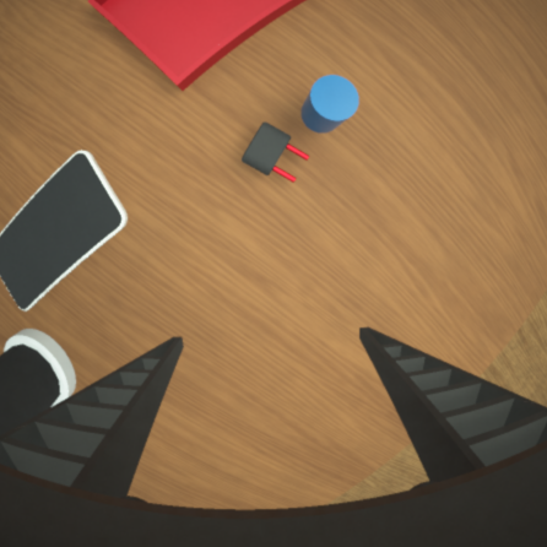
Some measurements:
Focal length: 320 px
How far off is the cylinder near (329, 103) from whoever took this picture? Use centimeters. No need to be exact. The z-distance from the camera to the cylinder near (329, 103) is 17 cm.
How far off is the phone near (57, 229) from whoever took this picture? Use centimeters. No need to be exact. The z-distance from the camera to the phone near (57, 229) is 22 cm.
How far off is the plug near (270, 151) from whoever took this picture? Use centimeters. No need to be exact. The z-distance from the camera to the plug near (270, 151) is 20 cm.
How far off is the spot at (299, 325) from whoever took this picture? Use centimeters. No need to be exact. The z-distance from the camera to the spot at (299, 325) is 26 cm.
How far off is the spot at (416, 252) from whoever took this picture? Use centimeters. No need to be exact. The z-distance from the camera to the spot at (416, 252) is 25 cm.
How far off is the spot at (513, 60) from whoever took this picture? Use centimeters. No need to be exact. The z-distance from the camera to the spot at (513, 60) is 20 cm.
